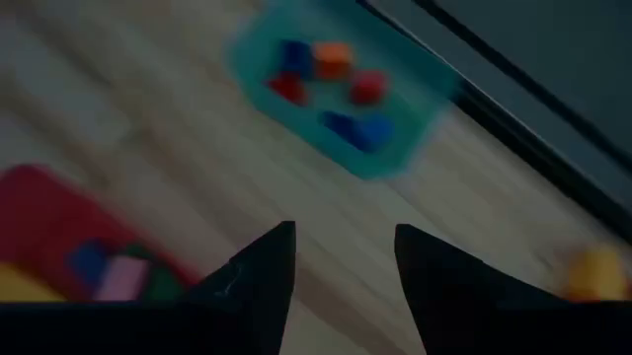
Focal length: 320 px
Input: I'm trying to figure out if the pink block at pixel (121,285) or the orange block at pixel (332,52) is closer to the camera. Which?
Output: pink block
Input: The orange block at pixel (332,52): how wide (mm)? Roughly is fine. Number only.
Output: 38
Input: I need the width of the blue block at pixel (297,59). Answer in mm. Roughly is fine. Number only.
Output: 33
